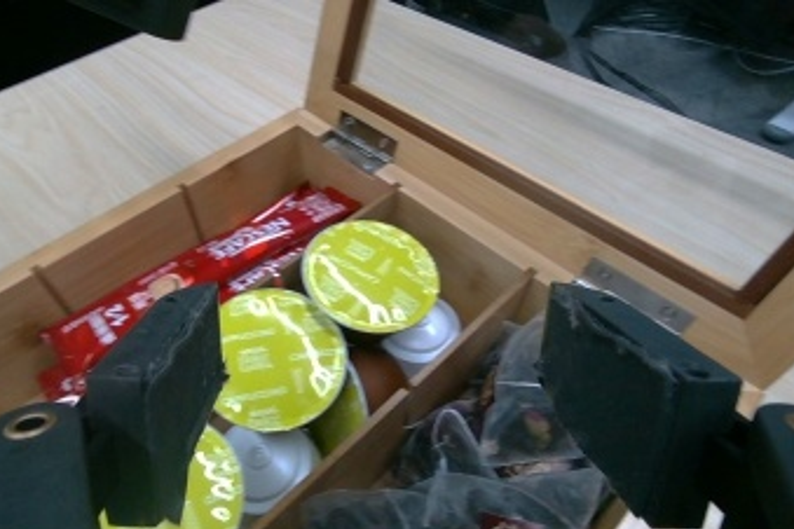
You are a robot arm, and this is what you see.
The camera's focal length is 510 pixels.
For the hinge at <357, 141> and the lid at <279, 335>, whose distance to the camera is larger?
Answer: hinge
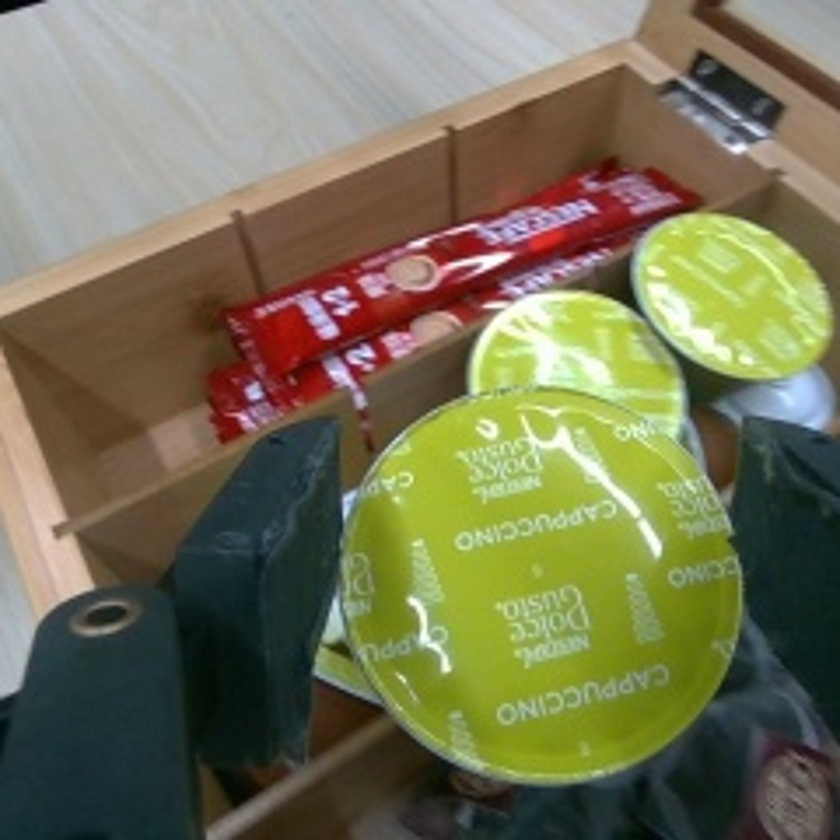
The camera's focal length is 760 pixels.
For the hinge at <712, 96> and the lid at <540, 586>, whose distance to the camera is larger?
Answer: hinge
